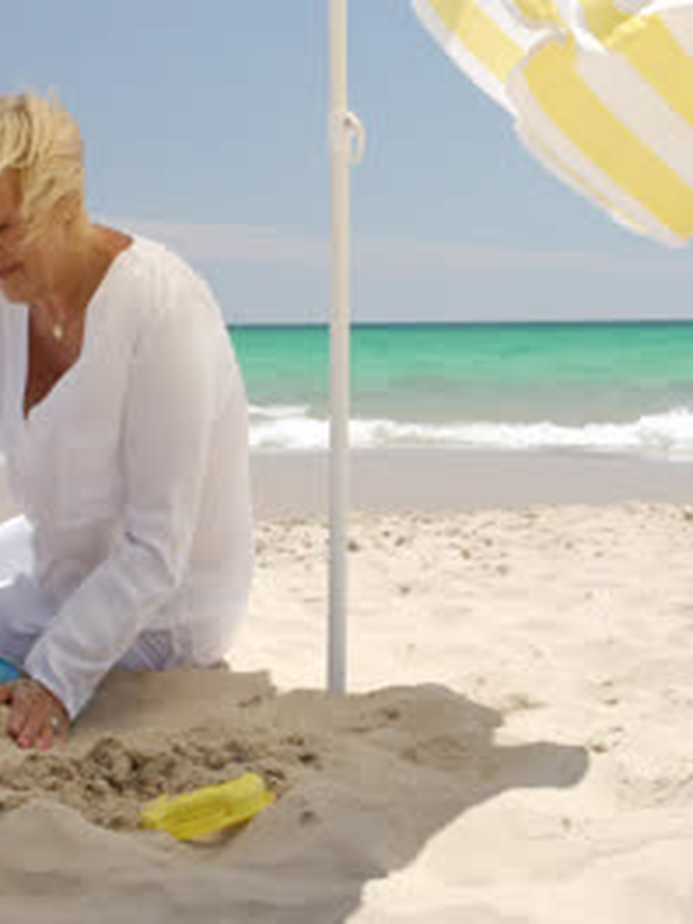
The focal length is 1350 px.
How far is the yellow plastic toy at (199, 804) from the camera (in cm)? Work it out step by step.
Opposite edges: (145, 828), (274, 793)
Actual size: about 23.2 cm
Size in the image = sqrt((274 - 145)^2 + (828 - 793)^2) = 134 px
Distance = focal length * actual size / size in the image = 1350 * 23.2 / 134 = 233.7 cm
